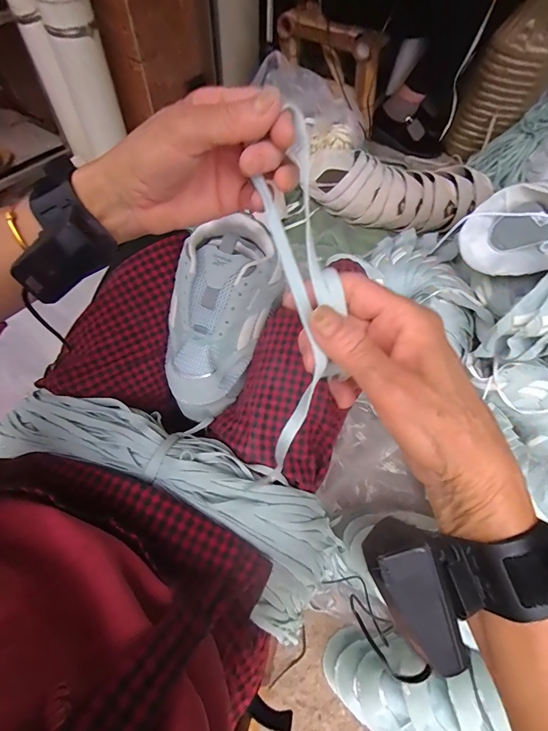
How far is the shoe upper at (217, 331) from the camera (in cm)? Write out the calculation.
Opposite edges: (256, 218), (176, 403)
True size ≈ 24.1 cm
Apparent size = √((256 - 176)² + (403 - 218)²) = 202 px
Focal length ≈ 360 px
Distance = focal length · true size / apparent size = 360 · 24.1 / 202 = 43.0 cm
